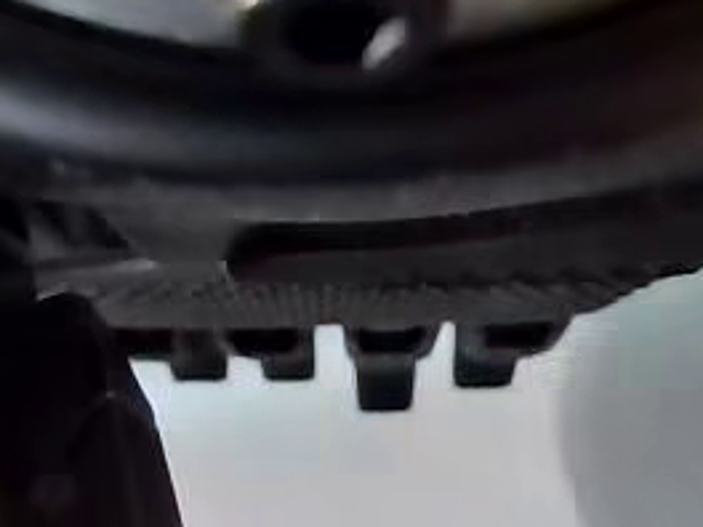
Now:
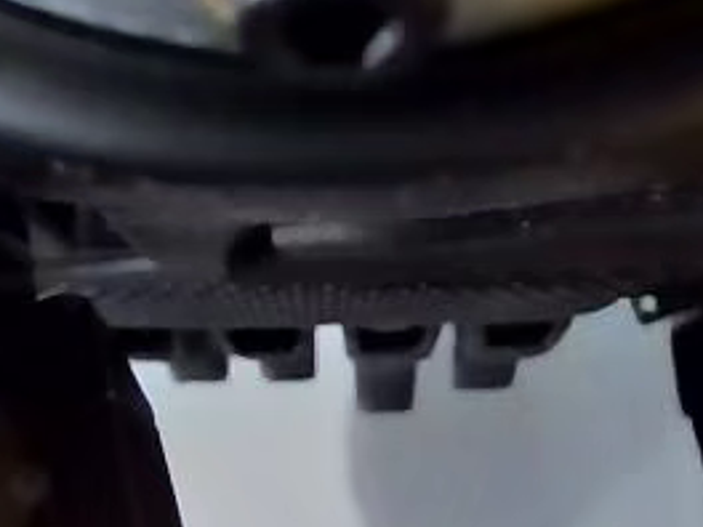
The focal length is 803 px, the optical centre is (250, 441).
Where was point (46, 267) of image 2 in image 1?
on the gripper
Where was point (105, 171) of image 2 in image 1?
on the gripper
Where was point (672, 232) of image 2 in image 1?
on the gripper
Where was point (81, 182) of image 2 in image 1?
on the gripper
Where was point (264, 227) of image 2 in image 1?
on the gripper
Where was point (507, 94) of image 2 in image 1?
on the gripper
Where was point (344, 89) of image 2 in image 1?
on the gripper
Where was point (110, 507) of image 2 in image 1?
on the gripper
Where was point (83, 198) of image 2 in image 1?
on the gripper
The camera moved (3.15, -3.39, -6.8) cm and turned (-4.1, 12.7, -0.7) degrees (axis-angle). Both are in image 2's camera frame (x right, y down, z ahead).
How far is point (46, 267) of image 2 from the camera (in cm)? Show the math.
In image 1: it moves with the camera, so can't triangulate
Depth ≈ 7.8 cm
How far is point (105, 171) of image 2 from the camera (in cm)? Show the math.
In image 1: it moves with the camera, so can't triangulate
Depth ≈ 6.6 cm
